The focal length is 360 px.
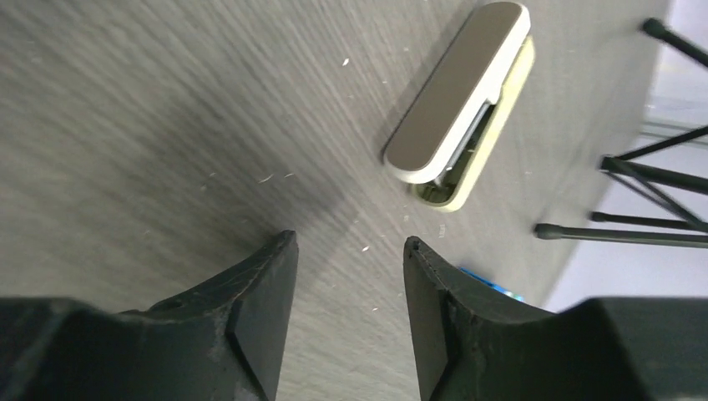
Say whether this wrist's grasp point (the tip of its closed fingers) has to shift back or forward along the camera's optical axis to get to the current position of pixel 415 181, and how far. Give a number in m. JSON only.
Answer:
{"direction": "forward", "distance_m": 0.018}

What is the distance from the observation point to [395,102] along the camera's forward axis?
17.2cm

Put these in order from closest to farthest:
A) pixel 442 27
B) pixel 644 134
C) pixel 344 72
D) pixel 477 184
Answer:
pixel 344 72, pixel 442 27, pixel 477 184, pixel 644 134

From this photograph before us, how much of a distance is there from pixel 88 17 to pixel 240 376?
9.1 cm

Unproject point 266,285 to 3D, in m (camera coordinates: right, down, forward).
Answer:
(-0.025, 0.023, 0.101)

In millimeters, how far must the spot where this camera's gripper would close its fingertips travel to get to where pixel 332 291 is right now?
49

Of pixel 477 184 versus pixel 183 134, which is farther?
pixel 477 184

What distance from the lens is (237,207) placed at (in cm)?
13.1

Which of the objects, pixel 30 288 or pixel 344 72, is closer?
pixel 30 288

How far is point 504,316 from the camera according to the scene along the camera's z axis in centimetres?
6.7

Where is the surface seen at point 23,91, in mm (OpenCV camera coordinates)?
(-76, -25, 82)

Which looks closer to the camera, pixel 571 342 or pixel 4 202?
pixel 571 342

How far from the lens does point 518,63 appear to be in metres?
0.19

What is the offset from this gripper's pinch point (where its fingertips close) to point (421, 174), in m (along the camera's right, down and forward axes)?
(0.032, -0.029, 0.014)

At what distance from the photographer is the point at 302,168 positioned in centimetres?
14.7

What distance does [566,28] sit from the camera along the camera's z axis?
286 mm

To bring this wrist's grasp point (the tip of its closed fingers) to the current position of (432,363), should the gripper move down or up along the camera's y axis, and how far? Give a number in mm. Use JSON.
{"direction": "down", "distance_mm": 25}

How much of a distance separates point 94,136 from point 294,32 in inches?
2.73

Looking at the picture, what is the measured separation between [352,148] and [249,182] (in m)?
0.05

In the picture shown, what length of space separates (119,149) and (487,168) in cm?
23.5

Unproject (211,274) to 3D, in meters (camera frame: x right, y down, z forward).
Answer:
(-0.053, 0.027, 0.133)

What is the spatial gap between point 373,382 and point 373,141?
0.582 ft

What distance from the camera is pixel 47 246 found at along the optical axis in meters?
0.10

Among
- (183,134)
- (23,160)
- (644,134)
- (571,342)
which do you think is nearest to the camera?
(571,342)

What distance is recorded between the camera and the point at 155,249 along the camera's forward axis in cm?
11.5

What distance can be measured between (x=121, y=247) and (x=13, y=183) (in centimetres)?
3.1

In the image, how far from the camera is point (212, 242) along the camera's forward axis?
12.9 cm
